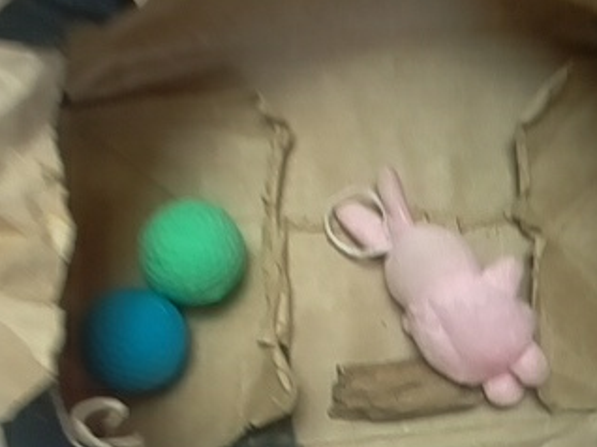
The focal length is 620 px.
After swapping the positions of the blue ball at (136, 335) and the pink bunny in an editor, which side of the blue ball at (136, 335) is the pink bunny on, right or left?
Left.
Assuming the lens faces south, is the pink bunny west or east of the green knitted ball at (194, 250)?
West.
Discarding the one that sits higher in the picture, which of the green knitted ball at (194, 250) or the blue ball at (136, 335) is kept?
The blue ball.
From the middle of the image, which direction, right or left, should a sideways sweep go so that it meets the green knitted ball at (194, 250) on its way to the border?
Left.
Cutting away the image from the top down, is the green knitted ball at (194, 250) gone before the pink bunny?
Yes.
